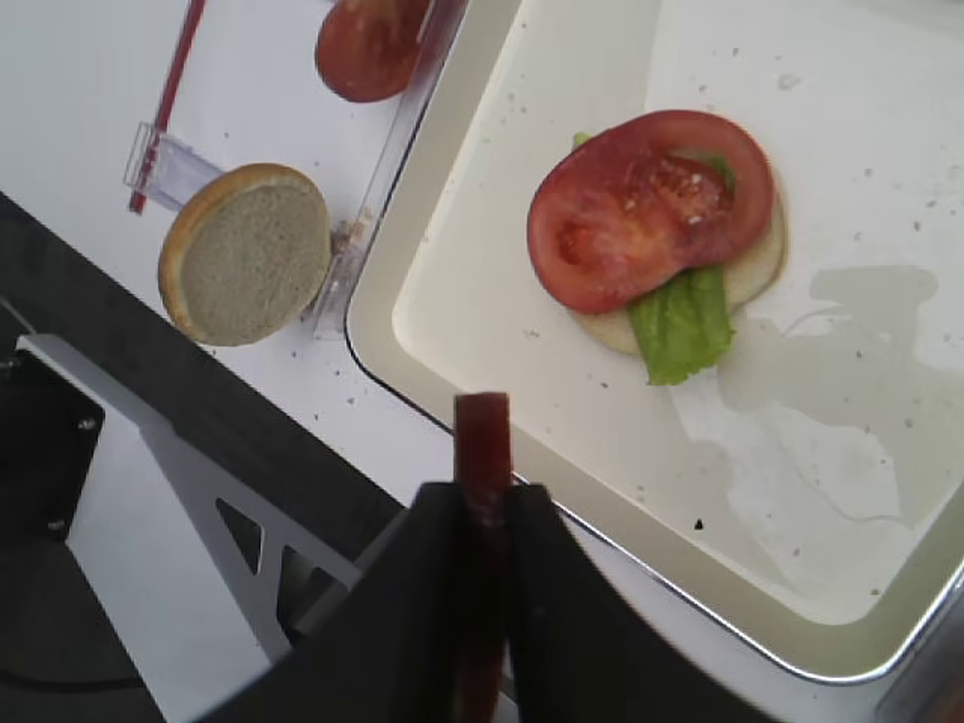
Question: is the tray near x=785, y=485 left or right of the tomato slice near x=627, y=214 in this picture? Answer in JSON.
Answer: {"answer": "right"}

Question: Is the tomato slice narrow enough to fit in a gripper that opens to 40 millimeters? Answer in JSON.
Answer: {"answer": false}

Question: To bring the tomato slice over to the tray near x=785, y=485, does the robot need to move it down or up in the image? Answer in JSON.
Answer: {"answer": "down"}

